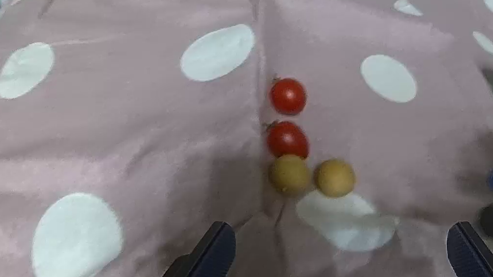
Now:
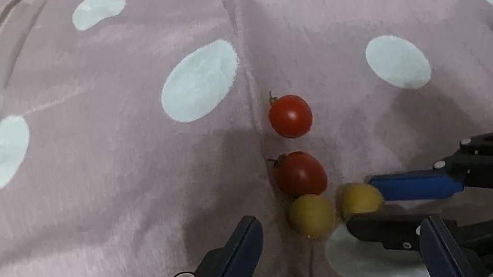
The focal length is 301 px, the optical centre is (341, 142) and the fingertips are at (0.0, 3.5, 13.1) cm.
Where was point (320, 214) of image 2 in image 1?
[298, 173]
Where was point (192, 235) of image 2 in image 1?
[184, 168]
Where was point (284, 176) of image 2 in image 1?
[273, 138]
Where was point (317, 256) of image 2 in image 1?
[288, 206]
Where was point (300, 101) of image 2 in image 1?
[299, 85]
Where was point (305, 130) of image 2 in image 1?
[298, 109]
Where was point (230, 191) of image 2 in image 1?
[225, 138]
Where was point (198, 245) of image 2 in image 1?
[187, 177]
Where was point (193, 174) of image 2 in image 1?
[196, 120]
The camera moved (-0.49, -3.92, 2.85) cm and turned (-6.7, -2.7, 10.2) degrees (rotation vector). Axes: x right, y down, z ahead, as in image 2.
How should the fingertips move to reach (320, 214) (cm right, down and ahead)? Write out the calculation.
In image 1: (298, 173)
Lens distortion: small
With the camera's turn undone = (298, 173) rotated by (6.7, 2.7, -10.2) degrees = (316, 144)
Disparity in y = 144 - 214 = -70 px
Pixels from centre = 144 - 142 = 2 px
Depth = (focal length * move down - pixels from centre * move ahead) / disparity = (301 * (-3.92) - 2 * 2.85) / (-70) = (-1179.92 - 5.7) / (-70) = -1185.62 / (-70) = 16.9 cm
Right of the camera = (x - centre x) * depth / focal length = (320 - 341) * 16.9 / 301 = -1.2 cm
Down from the camera = (y - centre y) * depth / focal length = (214 - 142) * 16.9 / 301 = 4.0 cm
Offset = (right, down, depth) - fingertips = (-1.2, 4.0, 16.9) - (0.0, 3.5, 13.1) = (-1.2, 0.5, 3.8) cm
Between the fingers? no
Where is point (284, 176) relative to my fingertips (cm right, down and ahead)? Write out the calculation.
In image 1: (273, 138)
Lens distortion: small
With the camera's turn undone = (273, 138) rotated by (6.7, 2.7, -10.2) degrees = (285, 114)
Disparity in y = 114 - 176 = -62 px
Pixels from centre = 114 - 142 = -28 px
Depth = (focal length * move down - pixels from centre * move ahead) / disparity = (301 * (-3.92) - (-28) * 2.85) / (-62) = (-1179.92 - (-79.8)) / (-62) = -1100.12 / (-62) = 17.7 cm
Right of the camera ≈ -3.5 cm
Down from the camera ≈ 2.1 cm
Offset = (right, down, depth) - fingertips = (-3.5, 2.1, 17.7) - (0.0, 3.5, 13.1) = (-3.5, -1.4, 4.6) cm
Between the fingers? no
